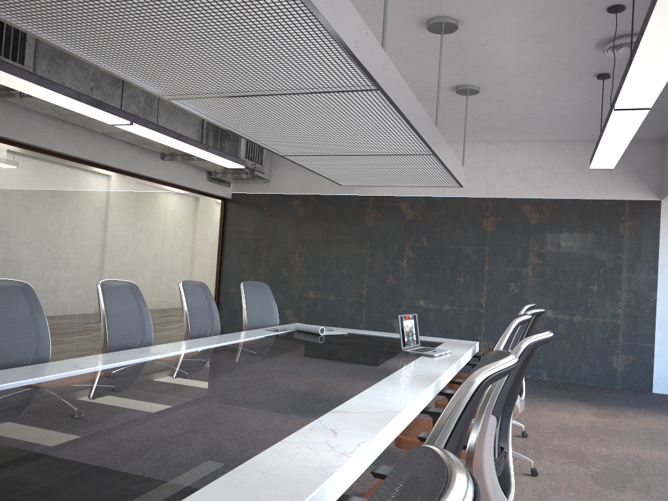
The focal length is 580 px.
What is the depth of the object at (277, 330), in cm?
527.1
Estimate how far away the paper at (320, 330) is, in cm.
541.8
